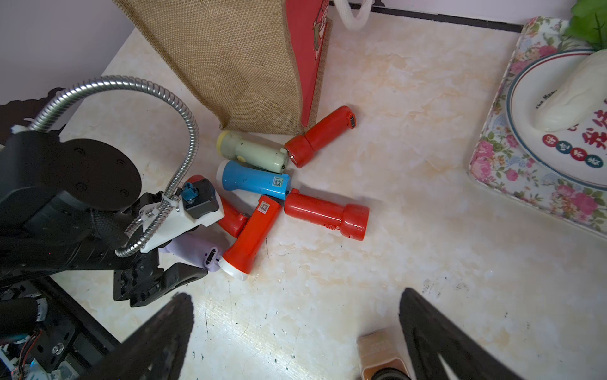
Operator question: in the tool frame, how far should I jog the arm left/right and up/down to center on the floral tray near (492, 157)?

28.6 centimeters right, 2.1 centimeters down

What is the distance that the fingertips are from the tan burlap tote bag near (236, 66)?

27.0 centimeters

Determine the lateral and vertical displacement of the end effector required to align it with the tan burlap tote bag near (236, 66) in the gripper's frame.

7.8 centimeters left, 9.0 centimeters up

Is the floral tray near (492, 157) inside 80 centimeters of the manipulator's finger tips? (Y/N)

Y

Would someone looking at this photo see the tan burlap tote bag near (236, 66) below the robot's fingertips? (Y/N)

N

